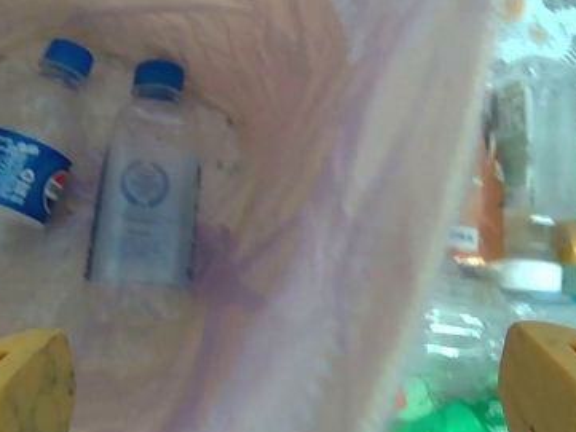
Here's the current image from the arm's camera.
Q1. In reach or out of reach: with a 70 cm straight-line reach from the fingertips, is the blue cap at 66,53 within reach?
A1. Yes.

Q2. which way must the Pocari Sweat bottle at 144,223 travel sideways to end up centred in the photo?
A2. Right.

Q3. relative to the blue cap at 66,53, is the Pocari Sweat bottle down or up in the photo
A3. Down.

